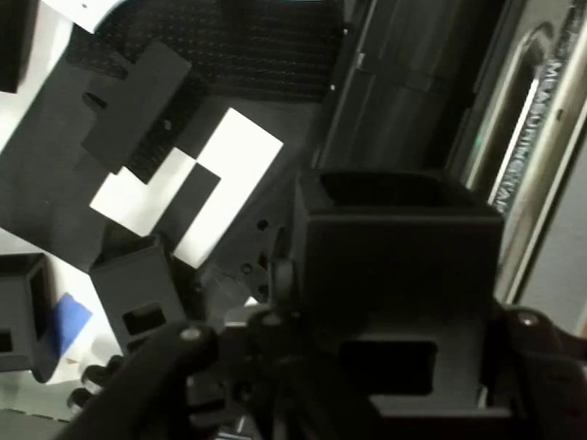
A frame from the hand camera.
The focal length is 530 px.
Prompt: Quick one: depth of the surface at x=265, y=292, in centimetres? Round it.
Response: 36 centimetres

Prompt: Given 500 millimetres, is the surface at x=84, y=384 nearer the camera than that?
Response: yes

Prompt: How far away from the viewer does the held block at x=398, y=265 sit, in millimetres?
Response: 126 millimetres

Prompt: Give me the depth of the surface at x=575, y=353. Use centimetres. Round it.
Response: 12 centimetres

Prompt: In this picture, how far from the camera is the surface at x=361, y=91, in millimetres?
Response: 320 millimetres

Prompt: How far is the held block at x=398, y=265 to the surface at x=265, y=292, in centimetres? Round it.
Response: 24 centimetres

